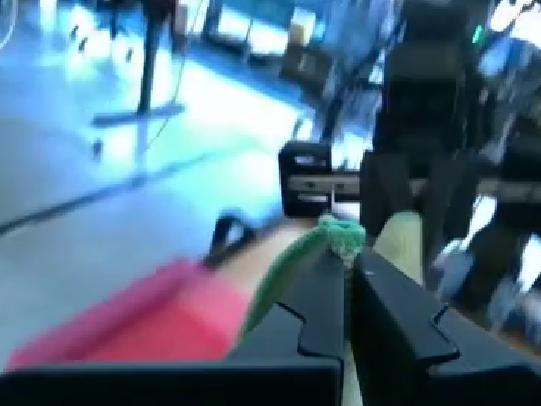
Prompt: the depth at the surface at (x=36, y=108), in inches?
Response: 121.3 inches

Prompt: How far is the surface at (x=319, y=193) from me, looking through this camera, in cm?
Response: 33.4 centimetres

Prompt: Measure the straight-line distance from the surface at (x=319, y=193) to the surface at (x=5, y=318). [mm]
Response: 1664 millimetres

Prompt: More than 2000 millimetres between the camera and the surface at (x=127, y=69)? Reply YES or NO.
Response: YES

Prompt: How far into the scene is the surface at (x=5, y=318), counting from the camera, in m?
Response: 1.660 metres

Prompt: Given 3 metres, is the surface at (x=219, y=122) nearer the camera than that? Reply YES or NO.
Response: NO

